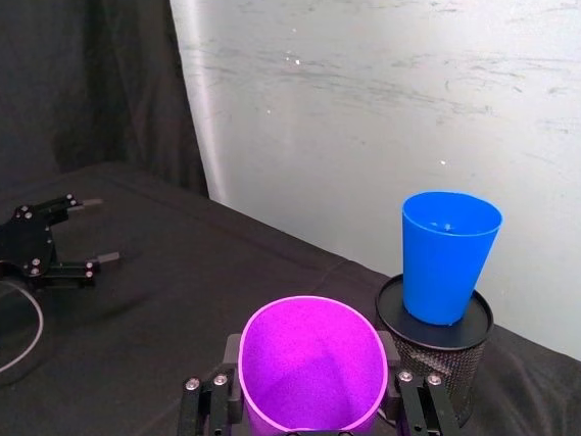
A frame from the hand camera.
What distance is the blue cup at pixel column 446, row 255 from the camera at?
Approximately 254 millimetres
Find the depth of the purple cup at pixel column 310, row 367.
Approximately 171 millimetres
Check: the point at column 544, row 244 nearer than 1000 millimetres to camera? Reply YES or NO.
YES
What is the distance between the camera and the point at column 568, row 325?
Approximately 673 millimetres
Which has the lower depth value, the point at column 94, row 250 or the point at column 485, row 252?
The point at column 485, row 252
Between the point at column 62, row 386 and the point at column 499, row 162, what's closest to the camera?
The point at column 62, row 386
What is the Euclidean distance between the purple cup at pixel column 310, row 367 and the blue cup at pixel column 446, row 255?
Approximately 128 millimetres
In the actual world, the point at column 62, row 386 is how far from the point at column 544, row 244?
Approximately 684 millimetres
